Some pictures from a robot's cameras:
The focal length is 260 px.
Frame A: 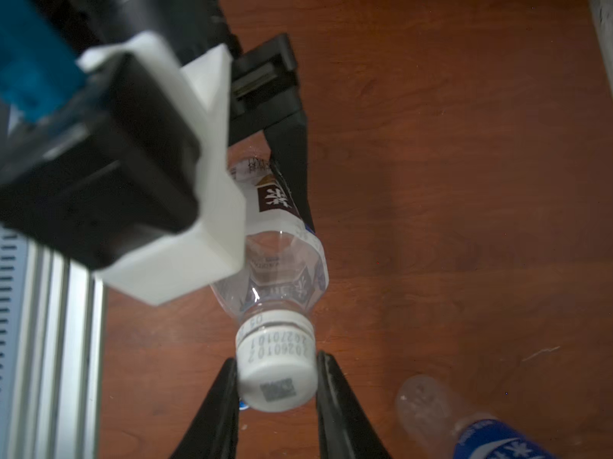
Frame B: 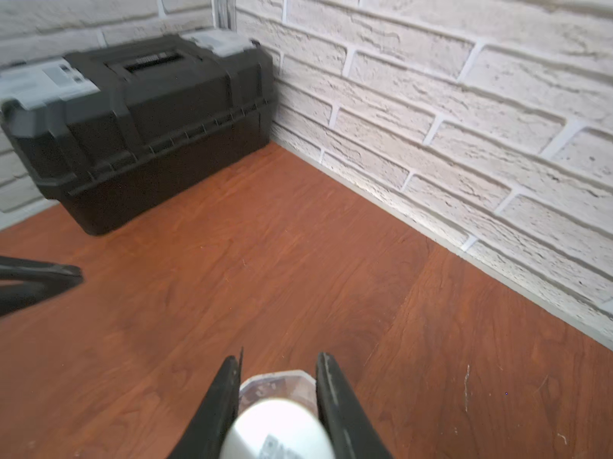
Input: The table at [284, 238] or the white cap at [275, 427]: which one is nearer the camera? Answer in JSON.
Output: {"answer": "white cap"}
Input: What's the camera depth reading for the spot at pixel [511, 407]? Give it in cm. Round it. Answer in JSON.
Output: {"answer_cm": 33}
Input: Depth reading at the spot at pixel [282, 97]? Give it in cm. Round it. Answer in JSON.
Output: {"answer_cm": 53}
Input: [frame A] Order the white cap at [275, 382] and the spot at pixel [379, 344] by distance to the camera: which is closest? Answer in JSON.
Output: {"answer": "white cap at [275, 382]"}
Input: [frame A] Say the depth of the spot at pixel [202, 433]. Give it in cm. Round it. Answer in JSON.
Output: {"answer_cm": 6}
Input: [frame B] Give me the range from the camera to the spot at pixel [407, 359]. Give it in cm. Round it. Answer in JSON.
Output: {"answer_cm": 34}
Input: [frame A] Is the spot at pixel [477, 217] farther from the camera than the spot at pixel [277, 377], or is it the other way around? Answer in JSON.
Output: {"answer": "spot at pixel [477, 217]"}
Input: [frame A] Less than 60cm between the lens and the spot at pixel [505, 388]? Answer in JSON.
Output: {"answer": true}
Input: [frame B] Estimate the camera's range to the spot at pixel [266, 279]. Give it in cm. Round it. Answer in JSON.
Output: {"answer_cm": 38}
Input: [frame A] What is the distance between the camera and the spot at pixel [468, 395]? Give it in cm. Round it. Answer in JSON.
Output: {"answer_cm": 34}
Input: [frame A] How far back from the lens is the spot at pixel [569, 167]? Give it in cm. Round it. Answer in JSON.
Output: {"answer_cm": 40}
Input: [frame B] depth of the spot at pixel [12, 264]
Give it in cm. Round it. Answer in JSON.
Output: {"answer_cm": 15}
